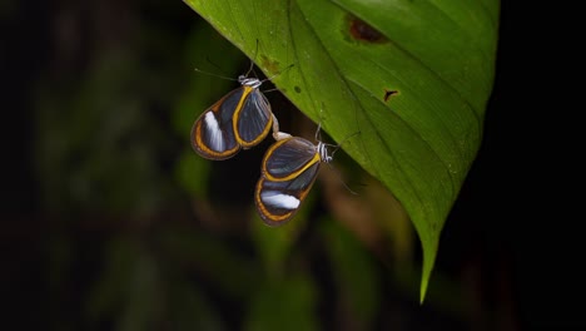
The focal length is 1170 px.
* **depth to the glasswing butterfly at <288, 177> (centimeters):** 37
